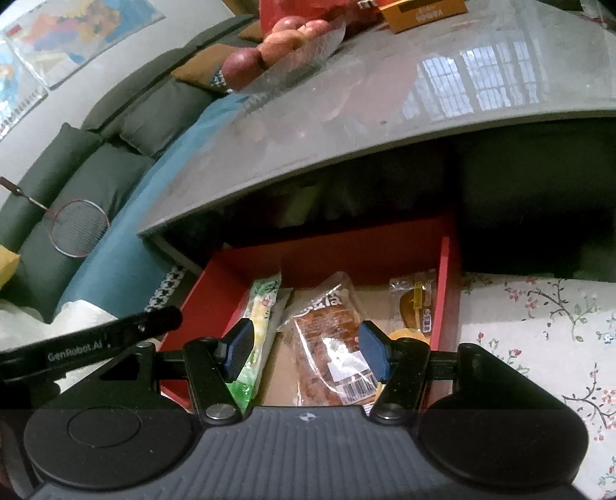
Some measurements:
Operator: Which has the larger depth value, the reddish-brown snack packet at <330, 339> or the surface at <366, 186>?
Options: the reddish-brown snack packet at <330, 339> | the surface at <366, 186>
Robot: the reddish-brown snack packet at <330, 339>
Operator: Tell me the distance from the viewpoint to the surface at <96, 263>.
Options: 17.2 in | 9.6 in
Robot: 17.2 in
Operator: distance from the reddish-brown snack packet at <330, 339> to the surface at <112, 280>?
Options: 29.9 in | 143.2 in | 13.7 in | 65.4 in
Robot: 13.7 in
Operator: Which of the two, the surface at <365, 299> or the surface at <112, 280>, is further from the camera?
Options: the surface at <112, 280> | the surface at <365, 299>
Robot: the surface at <112, 280>
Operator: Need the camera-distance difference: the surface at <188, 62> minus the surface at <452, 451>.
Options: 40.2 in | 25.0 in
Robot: 40.2 in
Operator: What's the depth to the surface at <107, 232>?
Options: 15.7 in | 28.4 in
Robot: 28.4 in
